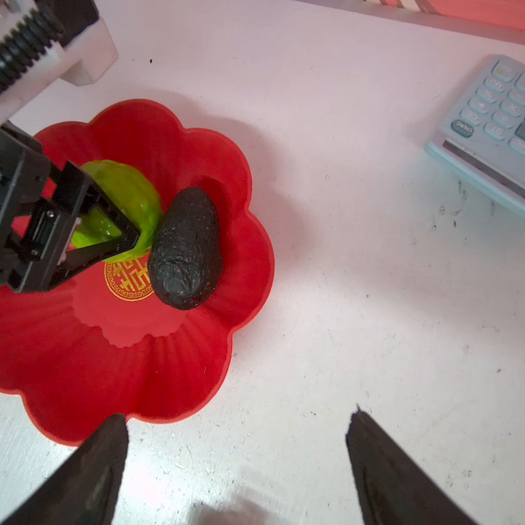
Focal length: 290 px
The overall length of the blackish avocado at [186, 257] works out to 9.1 cm.
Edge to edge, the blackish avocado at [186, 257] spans 5.4 cm.
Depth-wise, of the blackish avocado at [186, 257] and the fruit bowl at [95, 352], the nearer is the blackish avocado.
